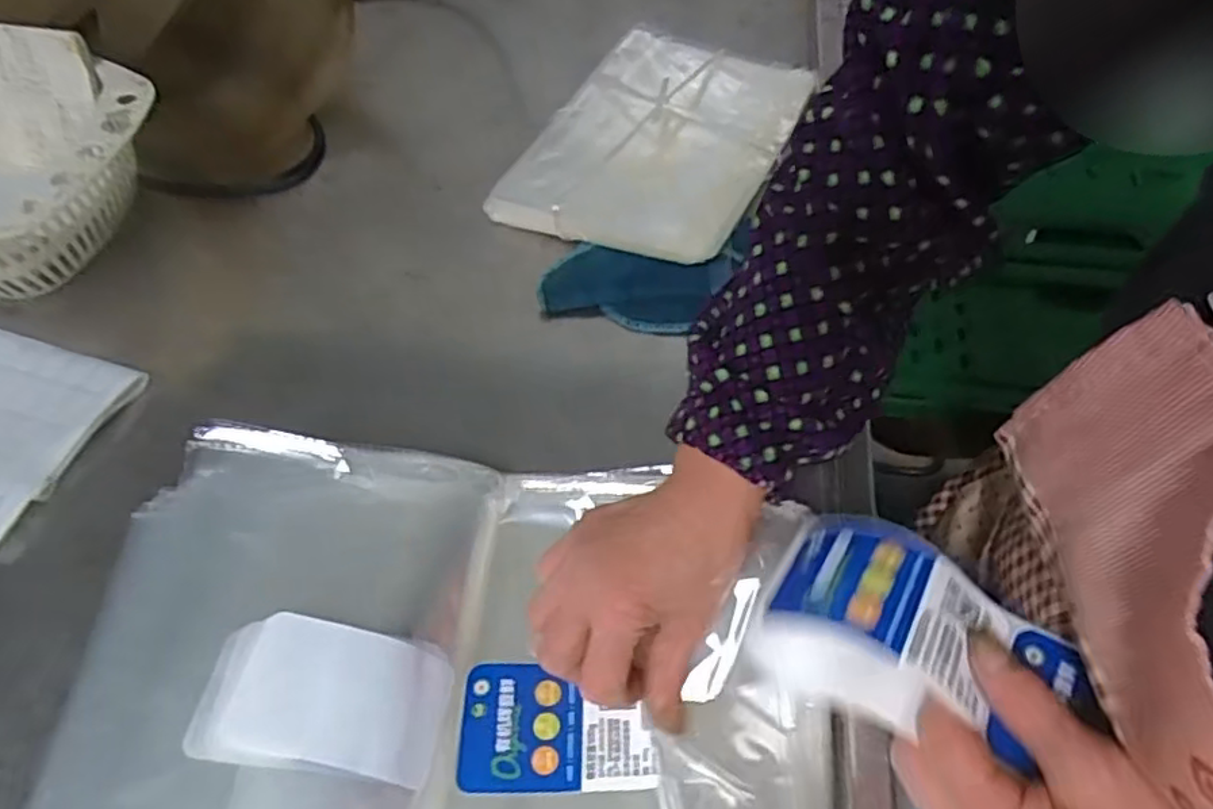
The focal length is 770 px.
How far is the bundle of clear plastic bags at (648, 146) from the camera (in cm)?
62.8
